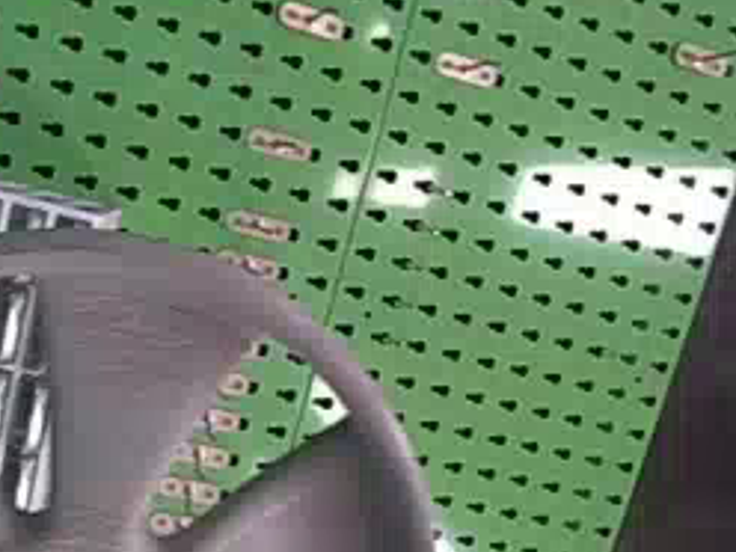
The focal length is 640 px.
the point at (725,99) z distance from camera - 90 centimetres
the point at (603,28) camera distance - 84 centimetres
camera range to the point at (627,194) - 89 centimetres
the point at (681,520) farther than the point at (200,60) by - 35 centimetres
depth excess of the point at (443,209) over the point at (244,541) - 56 centimetres
